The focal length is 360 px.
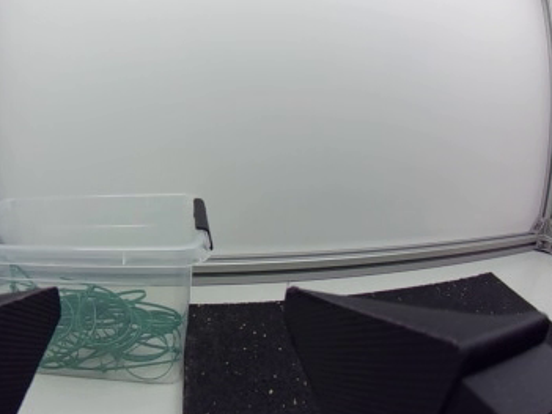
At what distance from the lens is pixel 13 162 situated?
0.49m

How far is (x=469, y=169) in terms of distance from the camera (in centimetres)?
71.4

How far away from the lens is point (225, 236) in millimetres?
620

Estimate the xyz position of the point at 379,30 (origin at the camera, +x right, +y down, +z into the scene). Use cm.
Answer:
(21.0, -31.2, 58.3)

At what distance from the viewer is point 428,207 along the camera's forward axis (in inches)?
27.95

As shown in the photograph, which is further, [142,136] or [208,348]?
[142,136]

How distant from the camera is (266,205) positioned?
621 millimetres

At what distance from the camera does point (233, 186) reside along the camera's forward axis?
0.60 metres

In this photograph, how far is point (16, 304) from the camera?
65 mm

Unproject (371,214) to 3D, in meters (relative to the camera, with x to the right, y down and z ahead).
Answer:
(0.189, 0.015, 0.678)

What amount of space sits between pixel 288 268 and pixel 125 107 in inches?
15.18

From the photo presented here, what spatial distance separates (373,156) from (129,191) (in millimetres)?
440

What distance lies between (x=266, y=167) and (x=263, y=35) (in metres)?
0.22

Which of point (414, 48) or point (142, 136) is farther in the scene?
point (414, 48)

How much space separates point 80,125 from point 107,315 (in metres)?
0.35

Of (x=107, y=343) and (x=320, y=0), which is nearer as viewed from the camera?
(x=107, y=343)

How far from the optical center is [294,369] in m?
0.38
